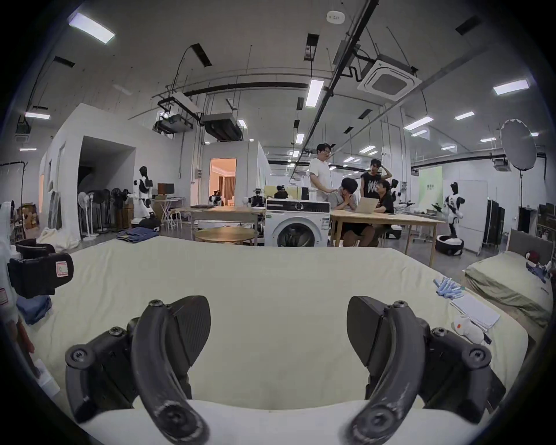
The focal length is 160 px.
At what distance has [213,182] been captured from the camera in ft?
21.38

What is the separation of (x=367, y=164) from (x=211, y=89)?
7.79 m

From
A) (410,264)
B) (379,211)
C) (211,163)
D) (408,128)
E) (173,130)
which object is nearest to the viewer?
(410,264)

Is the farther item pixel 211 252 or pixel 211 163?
pixel 211 163

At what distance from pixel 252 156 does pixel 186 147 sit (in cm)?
266.9

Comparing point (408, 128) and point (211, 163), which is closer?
point (408, 128)

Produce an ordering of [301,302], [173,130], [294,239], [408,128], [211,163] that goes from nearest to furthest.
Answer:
[301,302] < [294,239] < [408,128] < [173,130] < [211,163]

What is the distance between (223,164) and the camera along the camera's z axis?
6391mm

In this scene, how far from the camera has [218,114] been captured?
4.39 m

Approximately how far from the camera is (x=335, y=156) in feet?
26.33

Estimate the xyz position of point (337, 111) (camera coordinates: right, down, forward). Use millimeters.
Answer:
(2766, -5155, 6220)

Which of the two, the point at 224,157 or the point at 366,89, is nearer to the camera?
the point at 366,89

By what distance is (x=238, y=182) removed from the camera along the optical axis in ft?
20.60

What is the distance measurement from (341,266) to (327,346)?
0.49m

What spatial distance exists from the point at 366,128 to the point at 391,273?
8072mm

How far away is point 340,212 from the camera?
1.67m

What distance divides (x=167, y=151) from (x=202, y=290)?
21.023 feet

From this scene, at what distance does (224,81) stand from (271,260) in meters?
5.78

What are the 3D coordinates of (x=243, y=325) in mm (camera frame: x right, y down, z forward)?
(-82, 243, 334)

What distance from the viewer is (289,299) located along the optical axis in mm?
459

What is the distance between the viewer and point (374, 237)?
1.96 meters

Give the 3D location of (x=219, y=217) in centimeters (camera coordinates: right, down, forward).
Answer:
(-57.4, -5.4, 156.3)

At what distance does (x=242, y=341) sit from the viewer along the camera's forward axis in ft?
0.93
